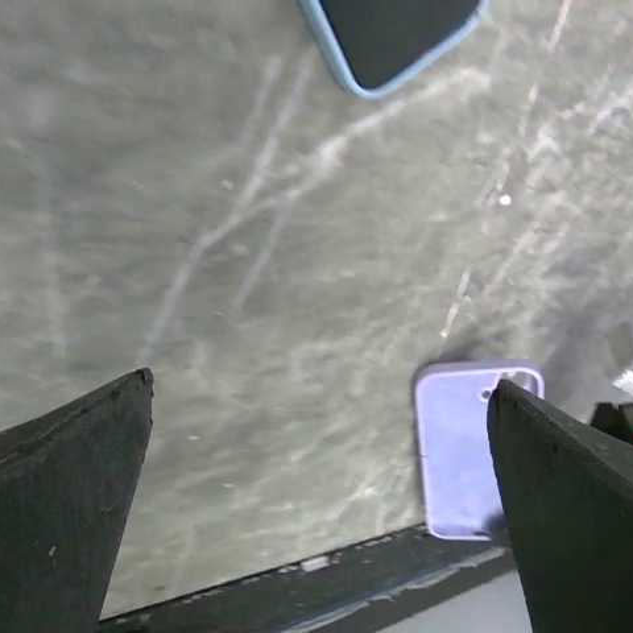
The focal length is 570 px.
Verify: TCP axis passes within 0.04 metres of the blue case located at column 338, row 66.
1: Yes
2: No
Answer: 1
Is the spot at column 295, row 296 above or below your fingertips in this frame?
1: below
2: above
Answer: 2
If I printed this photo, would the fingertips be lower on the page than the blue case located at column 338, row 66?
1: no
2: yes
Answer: 2
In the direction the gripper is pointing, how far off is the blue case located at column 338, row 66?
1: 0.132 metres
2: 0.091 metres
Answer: 1
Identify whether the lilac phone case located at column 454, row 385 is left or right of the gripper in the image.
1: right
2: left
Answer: 1
